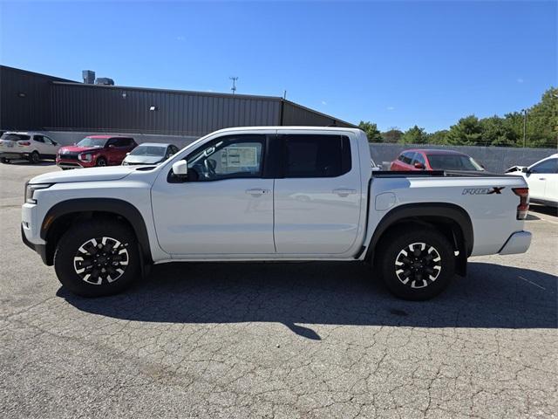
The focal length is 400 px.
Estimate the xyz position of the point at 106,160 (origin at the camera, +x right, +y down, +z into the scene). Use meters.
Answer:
(-7.85, -2.25, 18.38)

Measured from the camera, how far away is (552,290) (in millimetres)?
5023

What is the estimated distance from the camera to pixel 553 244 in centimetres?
750

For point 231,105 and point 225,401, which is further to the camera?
point 231,105

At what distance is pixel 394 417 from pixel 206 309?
2.22 m

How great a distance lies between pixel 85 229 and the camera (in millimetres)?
4297

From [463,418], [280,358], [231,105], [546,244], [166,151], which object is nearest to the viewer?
[463,418]

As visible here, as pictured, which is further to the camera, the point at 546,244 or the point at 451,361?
the point at 546,244

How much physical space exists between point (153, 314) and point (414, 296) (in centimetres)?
281

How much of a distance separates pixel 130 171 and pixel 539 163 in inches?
455

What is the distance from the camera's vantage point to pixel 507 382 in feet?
9.92

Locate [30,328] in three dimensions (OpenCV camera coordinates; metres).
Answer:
(-2.28, 1.09, 3.69)

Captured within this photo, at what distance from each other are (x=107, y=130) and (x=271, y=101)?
13.0m

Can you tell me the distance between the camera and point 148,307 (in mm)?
4207

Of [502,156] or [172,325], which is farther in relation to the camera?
[502,156]

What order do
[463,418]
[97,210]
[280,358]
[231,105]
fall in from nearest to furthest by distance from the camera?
[463,418] < [280,358] < [97,210] < [231,105]

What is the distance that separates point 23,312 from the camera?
4.01 m

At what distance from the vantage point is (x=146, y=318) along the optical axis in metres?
3.97

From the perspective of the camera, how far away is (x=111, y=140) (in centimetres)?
1922

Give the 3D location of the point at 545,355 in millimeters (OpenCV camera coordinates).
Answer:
(2277, 1248, 3443)

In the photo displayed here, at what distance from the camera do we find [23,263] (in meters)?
5.54

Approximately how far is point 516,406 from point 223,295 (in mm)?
2921

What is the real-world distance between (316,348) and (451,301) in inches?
78.2
